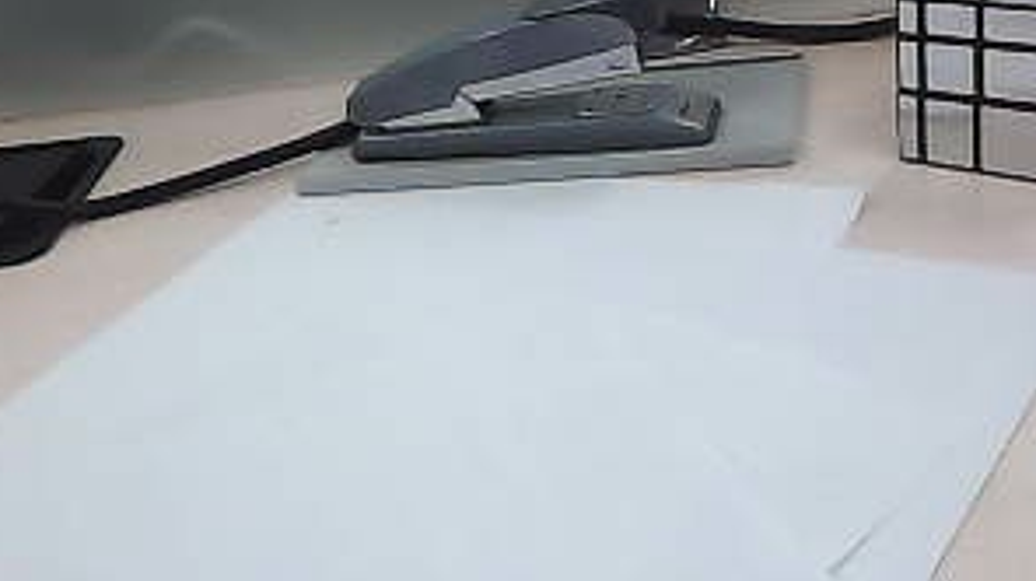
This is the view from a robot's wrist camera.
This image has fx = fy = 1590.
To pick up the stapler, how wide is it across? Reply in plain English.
52mm, roughly.
